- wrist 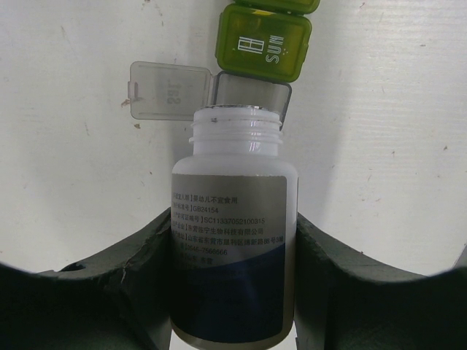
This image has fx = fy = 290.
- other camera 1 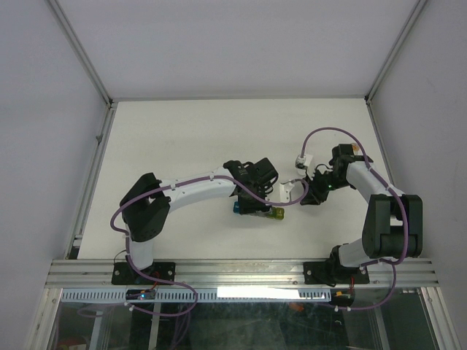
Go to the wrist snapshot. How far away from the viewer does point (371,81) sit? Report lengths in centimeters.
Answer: 15.5
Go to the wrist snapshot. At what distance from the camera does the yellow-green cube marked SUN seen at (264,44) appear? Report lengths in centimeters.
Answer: 13.0
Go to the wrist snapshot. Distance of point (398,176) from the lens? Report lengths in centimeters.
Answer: 18.3
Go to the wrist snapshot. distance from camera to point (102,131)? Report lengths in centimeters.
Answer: 19.1
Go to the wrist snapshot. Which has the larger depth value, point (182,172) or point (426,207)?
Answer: point (426,207)
